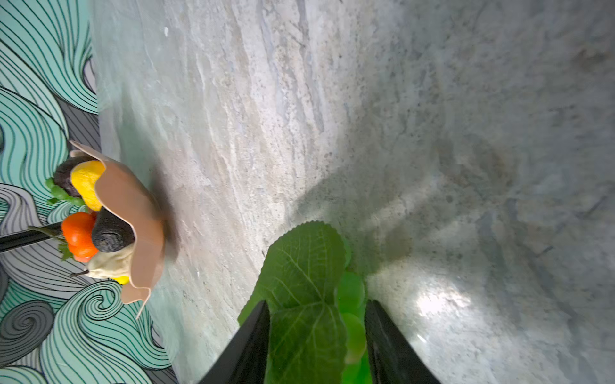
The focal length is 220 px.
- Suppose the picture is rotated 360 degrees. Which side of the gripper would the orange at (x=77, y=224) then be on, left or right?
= left
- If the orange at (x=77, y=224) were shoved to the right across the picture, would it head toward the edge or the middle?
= the middle
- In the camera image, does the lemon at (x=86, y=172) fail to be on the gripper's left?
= no
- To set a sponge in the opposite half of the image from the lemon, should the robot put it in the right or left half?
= right
